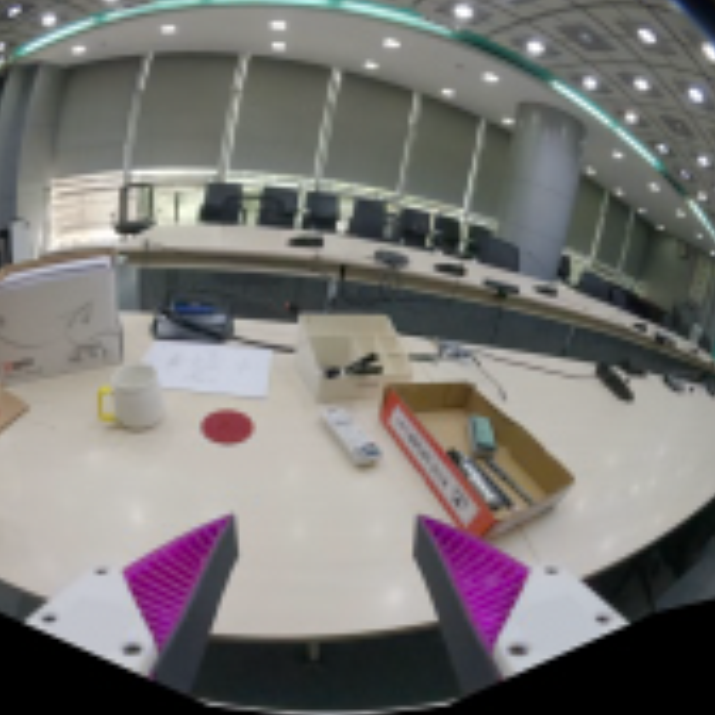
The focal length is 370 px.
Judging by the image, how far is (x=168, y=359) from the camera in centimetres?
75.3

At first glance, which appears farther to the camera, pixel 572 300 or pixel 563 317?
pixel 572 300

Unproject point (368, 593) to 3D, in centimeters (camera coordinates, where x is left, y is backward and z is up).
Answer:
(-1.8, -38.0, -28.1)

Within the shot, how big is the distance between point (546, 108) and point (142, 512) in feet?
17.41

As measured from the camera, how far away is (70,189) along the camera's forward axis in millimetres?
3666

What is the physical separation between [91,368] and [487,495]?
2.671 feet

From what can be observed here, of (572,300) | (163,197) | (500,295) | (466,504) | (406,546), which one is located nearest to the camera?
(406,546)

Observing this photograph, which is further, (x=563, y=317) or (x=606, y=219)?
(x=606, y=219)

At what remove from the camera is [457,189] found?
5.88 m

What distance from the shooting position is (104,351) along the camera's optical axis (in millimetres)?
657

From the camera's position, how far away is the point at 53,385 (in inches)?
22.45

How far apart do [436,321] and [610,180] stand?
5714 mm

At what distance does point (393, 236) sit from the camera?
565.3cm

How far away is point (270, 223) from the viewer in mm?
4624

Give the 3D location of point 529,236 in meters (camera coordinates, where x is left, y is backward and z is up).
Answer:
(-2.225, -4.228, 1.573)

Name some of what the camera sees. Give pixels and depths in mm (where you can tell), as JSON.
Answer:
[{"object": "white box", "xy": [351, 351]}, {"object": "big white machine", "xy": [53, 317], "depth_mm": 547}, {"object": "open cardboard box", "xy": [478, 457], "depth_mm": 663}, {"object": "big white table", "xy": [576, 504], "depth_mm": 583}, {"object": "small pale cup", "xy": [134, 402], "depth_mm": 512}]

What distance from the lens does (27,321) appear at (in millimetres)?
510

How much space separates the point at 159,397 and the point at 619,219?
1000.9cm
